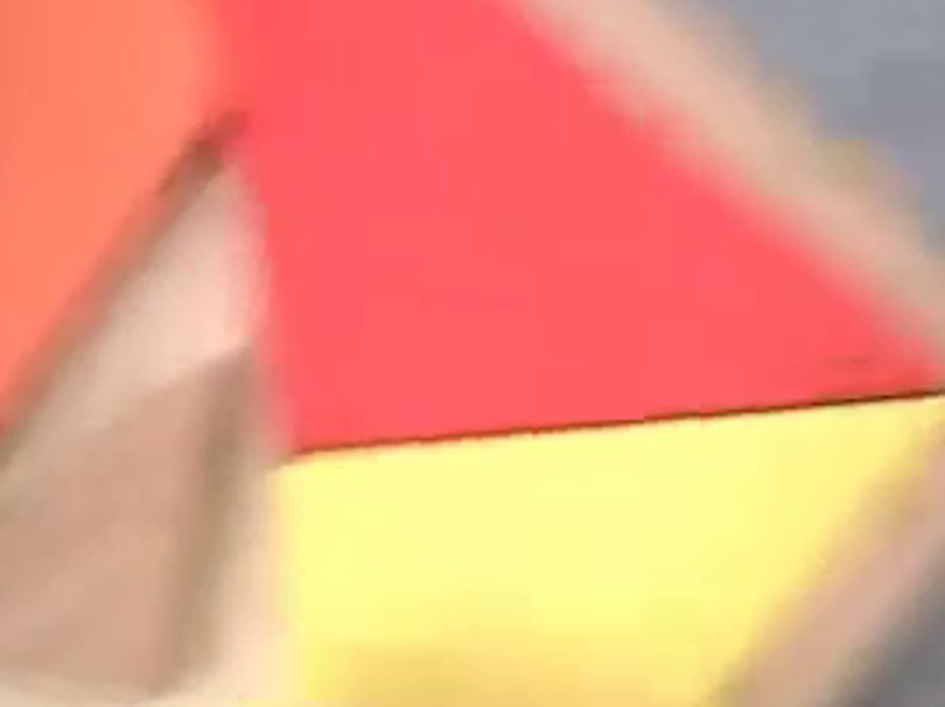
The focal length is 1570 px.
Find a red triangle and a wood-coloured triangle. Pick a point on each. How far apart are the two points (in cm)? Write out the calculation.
Red triangle: pixel (523, 187), depth ≈ 15.1 cm
Wood-coloured triangle: pixel (82, 554), depth ≈ 15.7 cm
Gap in the image plane ≈ 5.6 cm
Depth gap = 15.7 − 15.1 = 0.6 cm
Distance = √(gap in the image plane² + depth gap²) = √(5.6² + 0.6²) = 5.6 cm
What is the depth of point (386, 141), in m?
0.15
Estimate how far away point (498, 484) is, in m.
0.15
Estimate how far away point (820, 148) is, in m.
0.15
